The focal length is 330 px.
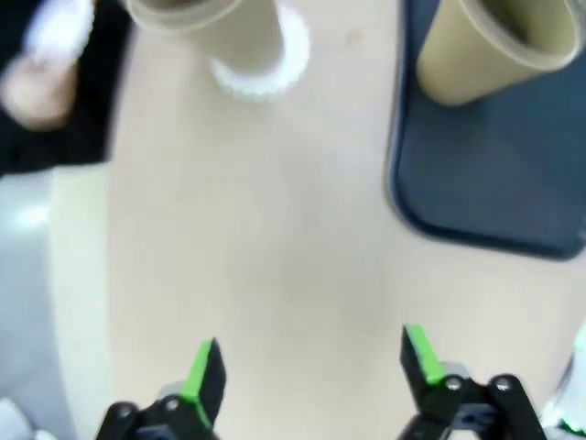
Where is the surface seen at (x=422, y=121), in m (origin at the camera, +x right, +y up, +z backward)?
(0.120, 0.096, -0.283)

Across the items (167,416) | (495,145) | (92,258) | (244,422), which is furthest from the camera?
(92,258)

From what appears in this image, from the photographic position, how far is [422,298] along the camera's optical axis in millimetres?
306

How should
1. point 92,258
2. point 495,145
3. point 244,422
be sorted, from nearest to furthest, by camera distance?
point 495,145, point 244,422, point 92,258

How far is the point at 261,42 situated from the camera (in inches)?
8.36

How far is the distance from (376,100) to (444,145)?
76 mm

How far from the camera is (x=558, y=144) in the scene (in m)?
0.265

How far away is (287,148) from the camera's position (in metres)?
0.302

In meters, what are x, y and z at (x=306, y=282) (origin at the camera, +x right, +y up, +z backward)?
(0.013, -0.055, -0.317)

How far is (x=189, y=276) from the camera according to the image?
1.086 feet

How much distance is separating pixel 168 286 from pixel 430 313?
274 millimetres

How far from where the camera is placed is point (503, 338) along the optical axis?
30.1 centimetres

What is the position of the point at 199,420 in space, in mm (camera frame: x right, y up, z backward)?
(-27, -55, -82)

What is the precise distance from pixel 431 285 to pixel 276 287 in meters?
0.153

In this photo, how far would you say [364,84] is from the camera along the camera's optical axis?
0.286 m

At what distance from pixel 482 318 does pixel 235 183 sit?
0.941 ft

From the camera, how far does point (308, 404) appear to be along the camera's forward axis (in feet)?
1.108

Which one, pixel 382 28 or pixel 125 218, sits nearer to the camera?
pixel 382 28

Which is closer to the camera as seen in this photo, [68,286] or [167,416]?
[167,416]

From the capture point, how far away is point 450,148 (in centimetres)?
28.2

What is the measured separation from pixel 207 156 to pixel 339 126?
0.129 m

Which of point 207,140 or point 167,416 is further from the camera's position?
point 207,140

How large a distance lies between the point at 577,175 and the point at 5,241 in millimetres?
2087
